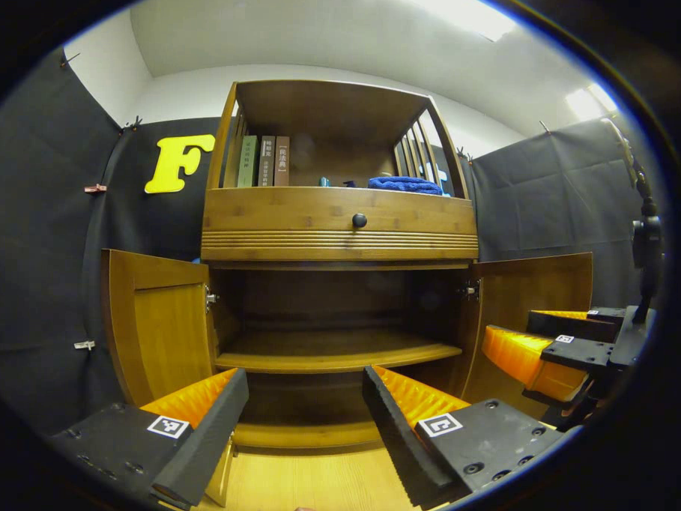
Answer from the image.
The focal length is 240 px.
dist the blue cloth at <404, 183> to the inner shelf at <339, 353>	19.1 in
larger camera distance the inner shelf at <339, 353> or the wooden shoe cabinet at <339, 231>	The inner shelf
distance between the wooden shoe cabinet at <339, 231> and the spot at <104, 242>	37.6 in
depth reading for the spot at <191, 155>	31.5 in
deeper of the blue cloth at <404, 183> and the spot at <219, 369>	The blue cloth at <404, 183>
